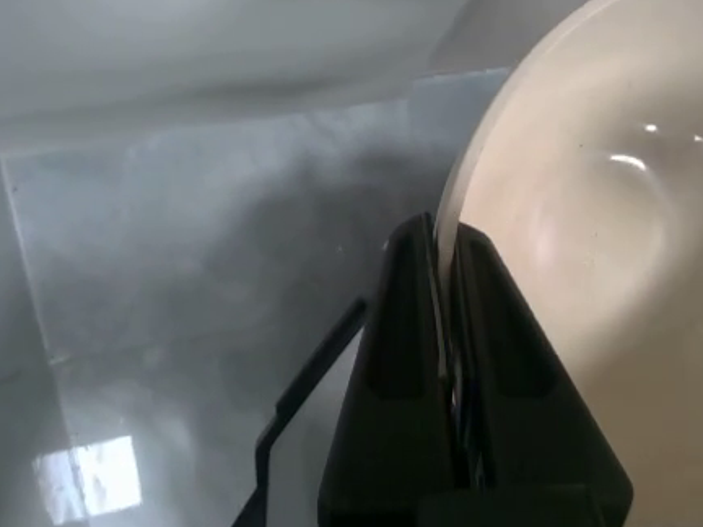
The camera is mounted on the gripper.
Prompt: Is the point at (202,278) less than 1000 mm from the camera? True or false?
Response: True

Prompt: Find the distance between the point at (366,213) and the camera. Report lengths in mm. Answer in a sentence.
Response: The depth is 628 mm.

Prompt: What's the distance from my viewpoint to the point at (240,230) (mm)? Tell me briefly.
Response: 619 mm from the camera.

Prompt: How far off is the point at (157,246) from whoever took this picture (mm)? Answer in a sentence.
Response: The point at (157,246) sits about 617 mm away.

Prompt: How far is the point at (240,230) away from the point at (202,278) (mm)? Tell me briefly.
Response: About 70 mm.

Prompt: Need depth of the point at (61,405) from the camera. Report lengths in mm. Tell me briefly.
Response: 637 mm or so.

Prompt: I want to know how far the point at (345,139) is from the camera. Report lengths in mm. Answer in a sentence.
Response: That's 612 mm.

